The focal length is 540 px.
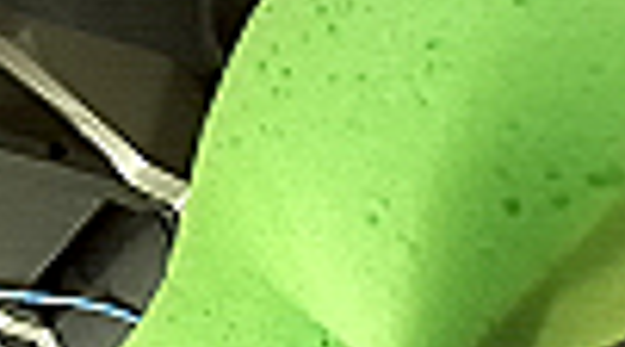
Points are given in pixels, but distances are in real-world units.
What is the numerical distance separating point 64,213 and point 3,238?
0.040 meters

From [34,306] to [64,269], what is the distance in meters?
0.029

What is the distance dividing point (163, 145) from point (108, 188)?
0.030 meters

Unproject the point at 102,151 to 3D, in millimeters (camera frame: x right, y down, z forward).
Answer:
(-92, -10, 236)

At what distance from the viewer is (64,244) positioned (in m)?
0.265

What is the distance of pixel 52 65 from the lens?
240 millimetres

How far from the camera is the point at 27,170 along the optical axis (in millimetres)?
229

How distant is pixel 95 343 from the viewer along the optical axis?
0.991 feet

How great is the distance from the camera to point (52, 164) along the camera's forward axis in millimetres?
227

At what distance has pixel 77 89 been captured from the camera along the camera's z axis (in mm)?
237

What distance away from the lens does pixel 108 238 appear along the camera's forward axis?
27.8 centimetres

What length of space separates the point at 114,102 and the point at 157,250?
75 millimetres

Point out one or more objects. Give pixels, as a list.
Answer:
- sponge (461, 139)

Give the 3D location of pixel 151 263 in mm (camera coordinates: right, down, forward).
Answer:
(-80, 44, 271)

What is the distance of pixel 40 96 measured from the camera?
0.785 feet

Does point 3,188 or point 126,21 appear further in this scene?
point 126,21
